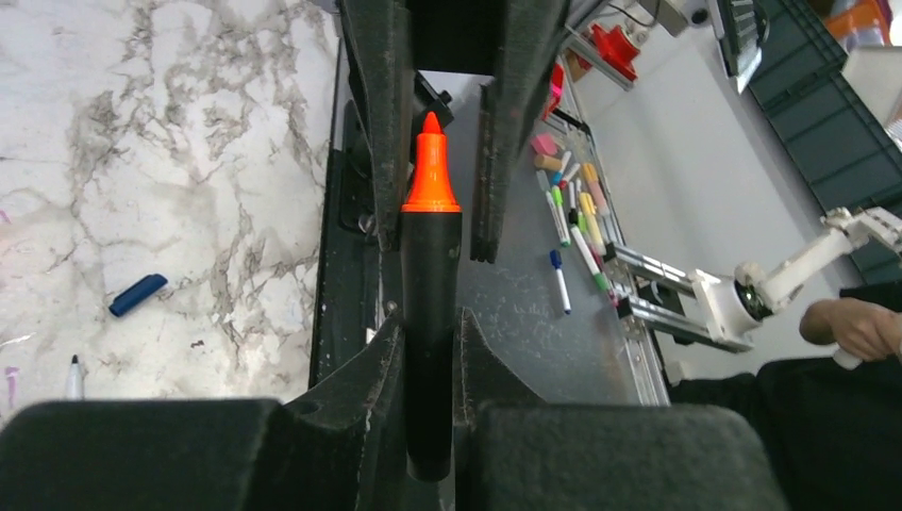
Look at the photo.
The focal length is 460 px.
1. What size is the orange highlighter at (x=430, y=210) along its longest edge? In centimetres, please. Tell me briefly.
I'd put the orange highlighter at (x=430, y=210) at 10.1 cm.
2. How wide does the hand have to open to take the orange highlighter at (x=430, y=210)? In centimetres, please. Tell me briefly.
Something like 1.4 cm.
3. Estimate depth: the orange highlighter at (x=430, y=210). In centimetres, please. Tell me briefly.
It's 11.6 cm away.
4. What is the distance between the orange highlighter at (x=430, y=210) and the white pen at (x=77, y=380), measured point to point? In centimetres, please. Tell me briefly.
Approximately 32.4 cm.
